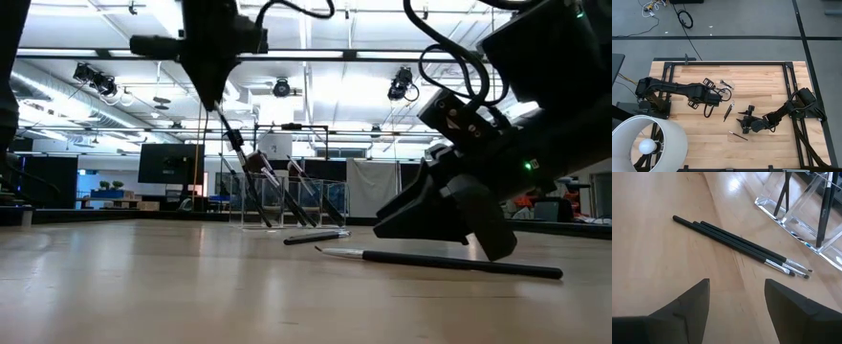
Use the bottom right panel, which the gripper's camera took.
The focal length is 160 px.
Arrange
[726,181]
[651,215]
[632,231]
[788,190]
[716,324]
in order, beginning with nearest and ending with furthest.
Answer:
[716,324] < [632,231] < [651,215] < [788,190] < [726,181]

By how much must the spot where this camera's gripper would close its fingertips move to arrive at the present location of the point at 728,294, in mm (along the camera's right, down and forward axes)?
(-7, 10, 17)

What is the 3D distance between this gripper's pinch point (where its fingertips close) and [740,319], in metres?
0.028

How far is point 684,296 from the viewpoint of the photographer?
0.074 meters

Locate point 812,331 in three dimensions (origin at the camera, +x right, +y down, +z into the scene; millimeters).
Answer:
(33, 28, 59)

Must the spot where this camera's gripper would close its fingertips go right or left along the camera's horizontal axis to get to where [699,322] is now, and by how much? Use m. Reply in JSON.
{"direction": "left", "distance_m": 0.022}

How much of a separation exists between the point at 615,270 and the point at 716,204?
0.147 meters

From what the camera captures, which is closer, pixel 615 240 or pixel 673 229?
pixel 615 240

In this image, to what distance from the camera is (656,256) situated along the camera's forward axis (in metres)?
0.123

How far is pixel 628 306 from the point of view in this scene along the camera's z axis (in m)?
0.093

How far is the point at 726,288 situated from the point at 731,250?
4.7 cm

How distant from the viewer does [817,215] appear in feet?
1.133

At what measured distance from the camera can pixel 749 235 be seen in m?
0.192

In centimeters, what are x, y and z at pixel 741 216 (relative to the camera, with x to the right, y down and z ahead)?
(1.9, -5.7, 21.4)

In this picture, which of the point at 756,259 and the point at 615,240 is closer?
the point at 615,240

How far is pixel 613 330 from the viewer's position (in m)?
0.034

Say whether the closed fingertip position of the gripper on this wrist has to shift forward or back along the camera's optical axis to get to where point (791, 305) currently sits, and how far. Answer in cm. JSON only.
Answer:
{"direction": "back", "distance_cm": 3.7}

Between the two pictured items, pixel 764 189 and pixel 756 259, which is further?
pixel 764 189

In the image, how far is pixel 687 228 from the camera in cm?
15.8

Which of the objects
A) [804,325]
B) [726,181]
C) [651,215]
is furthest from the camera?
[726,181]

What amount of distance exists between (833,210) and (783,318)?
46.0cm

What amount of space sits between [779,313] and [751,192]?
9.91 inches

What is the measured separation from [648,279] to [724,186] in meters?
0.207

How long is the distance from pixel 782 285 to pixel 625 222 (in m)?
0.137

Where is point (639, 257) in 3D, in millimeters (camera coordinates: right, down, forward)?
(-67, -1, 117)

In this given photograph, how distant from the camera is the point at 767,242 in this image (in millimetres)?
196

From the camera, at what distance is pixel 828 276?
0.199 metres
